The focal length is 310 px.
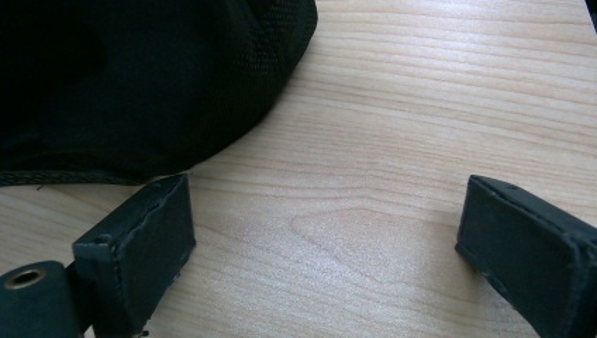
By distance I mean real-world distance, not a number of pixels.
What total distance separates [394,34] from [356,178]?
0.306ft

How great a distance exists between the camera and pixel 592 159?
0.418 ft

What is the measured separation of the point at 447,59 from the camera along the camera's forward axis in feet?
0.514

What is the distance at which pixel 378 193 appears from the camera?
11.9 cm

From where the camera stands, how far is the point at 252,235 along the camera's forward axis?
113 millimetres

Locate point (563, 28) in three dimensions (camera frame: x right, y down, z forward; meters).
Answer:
(0.142, -0.075, 0.163)

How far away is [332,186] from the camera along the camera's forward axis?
0.121 m

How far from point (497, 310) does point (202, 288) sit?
0.330 ft

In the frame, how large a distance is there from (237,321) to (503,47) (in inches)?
7.16

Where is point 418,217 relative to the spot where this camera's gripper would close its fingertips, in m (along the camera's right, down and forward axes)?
(0.038, 0.012, 0.005)

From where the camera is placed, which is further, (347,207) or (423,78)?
(423,78)

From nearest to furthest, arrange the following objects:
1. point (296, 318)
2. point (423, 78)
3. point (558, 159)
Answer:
point (296, 318), point (558, 159), point (423, 78)

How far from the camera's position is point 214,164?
0.130m

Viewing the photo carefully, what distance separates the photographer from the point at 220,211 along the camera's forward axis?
0.392 feet

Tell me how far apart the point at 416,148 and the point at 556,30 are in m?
0.115

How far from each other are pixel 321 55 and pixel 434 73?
5.7cm

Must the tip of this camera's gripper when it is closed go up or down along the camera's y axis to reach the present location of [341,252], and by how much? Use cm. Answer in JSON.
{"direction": "down", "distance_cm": 2.3}

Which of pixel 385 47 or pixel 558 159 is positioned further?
pixel 385 47

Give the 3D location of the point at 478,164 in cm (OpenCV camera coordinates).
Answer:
(7.5, -0.2, 12.7)

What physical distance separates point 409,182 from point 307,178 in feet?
0.132

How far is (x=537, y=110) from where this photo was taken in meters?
0.140

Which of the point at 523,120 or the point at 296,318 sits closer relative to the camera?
the point at 296,318

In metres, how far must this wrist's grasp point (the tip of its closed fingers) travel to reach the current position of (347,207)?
0.013

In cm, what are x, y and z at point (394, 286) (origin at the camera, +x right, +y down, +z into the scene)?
(3.3, 4.0, 10.4)

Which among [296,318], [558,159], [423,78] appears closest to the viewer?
[296,318]

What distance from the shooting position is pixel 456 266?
3.89 inches

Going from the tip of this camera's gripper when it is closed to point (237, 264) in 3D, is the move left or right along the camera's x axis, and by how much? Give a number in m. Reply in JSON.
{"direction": "left", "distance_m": 0.030}
